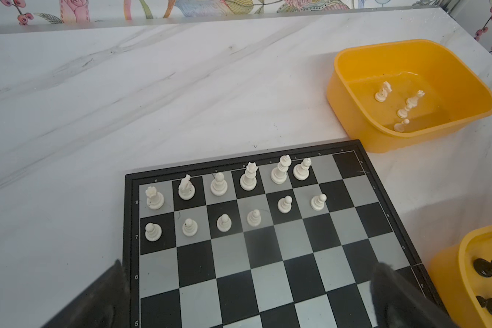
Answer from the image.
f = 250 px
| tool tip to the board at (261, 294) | 18.0cm |
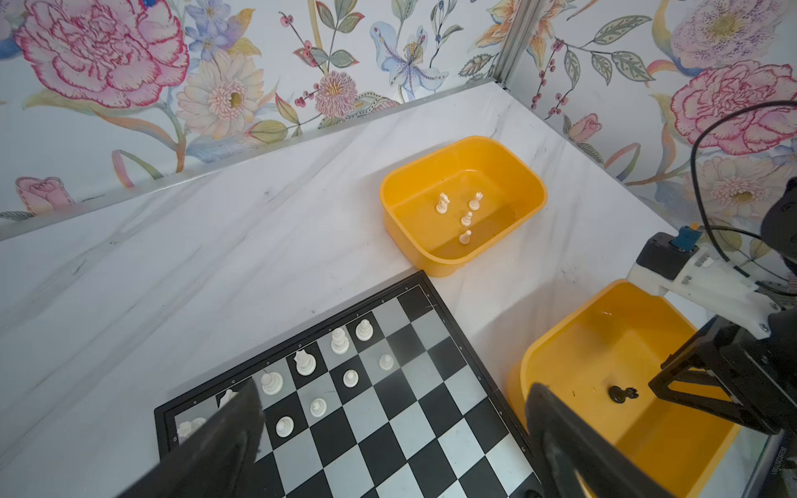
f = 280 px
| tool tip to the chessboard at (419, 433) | 23.4cm |
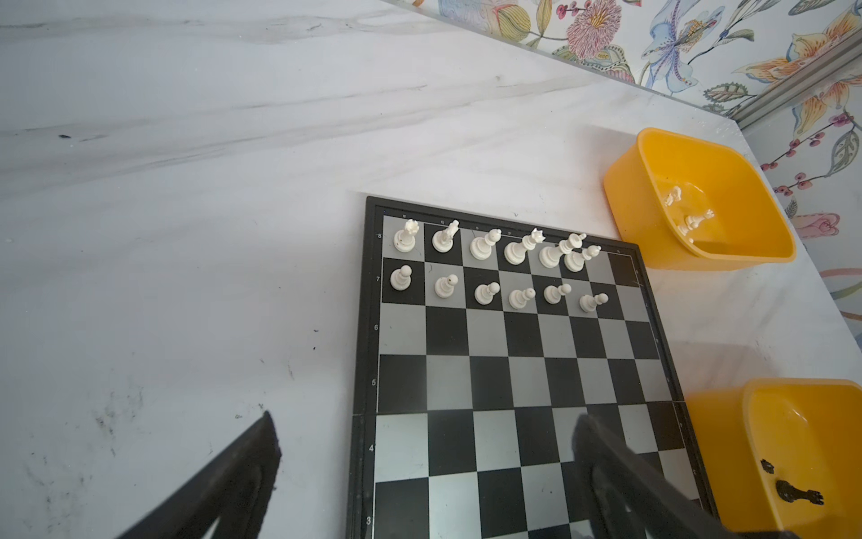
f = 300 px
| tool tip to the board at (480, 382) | 15.0cm |
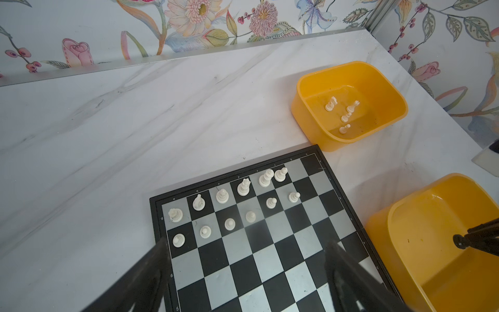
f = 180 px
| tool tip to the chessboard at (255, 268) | 18.8cm |
